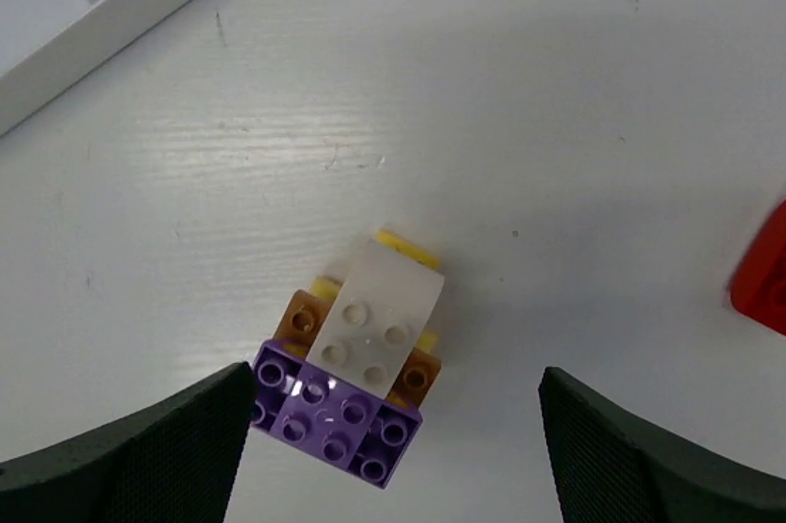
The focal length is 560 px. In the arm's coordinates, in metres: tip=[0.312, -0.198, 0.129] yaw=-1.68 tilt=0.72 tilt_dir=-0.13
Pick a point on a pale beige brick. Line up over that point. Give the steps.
Pale beige brick: at (379, 330)
Where the gripper would land: (398, 338)
Offset right in the image ~ -0.006 m
Offset up in the image ~ 0.002 m
Image right, in the arm's axes = (cos(yaw), sin(yaw)) = (cos(-1.68), sin(-1.68)) = (-0.109, -0.994)
Image up, in the arm's axes = (-sin(yaw), cos(yaw)) = (0.994, -0.109)
Move = offset right * image right + offset up * image up = -0.006 * (-0.109, -0.994) + 0.002 * (0.994, -0.109) = (0.003, 0.006) m
New position = tip + move = (0.312, -0.198) + (0.003, 0.006) = (0.315, -0.192) m
Length of the move = sqrt(0.003**2 + 0.006**2) = 0.007 m
Already lined up (within 0.02 m)? 0.007 < 0.02, so yes
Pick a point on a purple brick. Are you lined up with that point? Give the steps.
Purple brick: at (336, 424)
Where the gripper would land: (398, 338)
Offset right in the image ~ -0.022 m
Offset up in the image ~ -0.032 m
Image right, in the arm's axes = (cos(yaw), sin(yaw)) = (cos(-1.68), sin(-1.68)) = (-0.109, -0.994)
Image up, in the arm's axes = (-sin(yaw), cos(yaw)) = (0.994, -0.109)
Move = offset right * image right + offset up * image up = -0.022 * (-0.109, -0.994) + (-0.032) * (0.994, -0.109) = (-0.029, 0.025) m
New position = tip + move = (0.312, -0.198) + (-0.029, 0.025) = (0.283, -0.173) m
Length of the move = sqrt((-0.029)**2 + 0.025**2) = 0.038 m
Lined up (within 0.02 m)? 0.038 >= 0.02, so no
